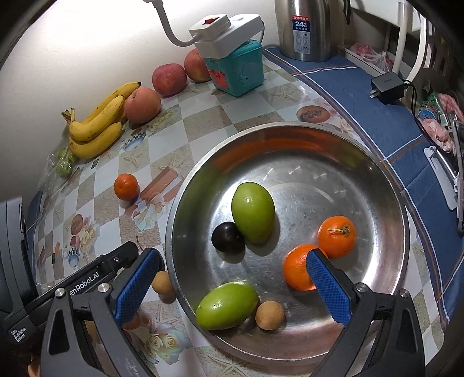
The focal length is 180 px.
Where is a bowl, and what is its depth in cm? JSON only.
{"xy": [316, 173], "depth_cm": 18.1}
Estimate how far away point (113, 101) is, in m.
0.255
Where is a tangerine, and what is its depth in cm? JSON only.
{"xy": [337, 232], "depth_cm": 12.5}
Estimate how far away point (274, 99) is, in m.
0.242
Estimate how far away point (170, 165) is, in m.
0.230
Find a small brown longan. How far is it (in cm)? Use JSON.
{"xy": [269, 317], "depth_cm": 11.9}
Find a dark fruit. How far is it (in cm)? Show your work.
Location: (228, 238)
Edge pixels: (211, 237), (243, 237)
Apparent span = 243 - 211 = 32 px
True span: about 3.0 cm
Depth = focal length * true span / apparent span = 180 * 3.0 / 32 = 16.9 cm
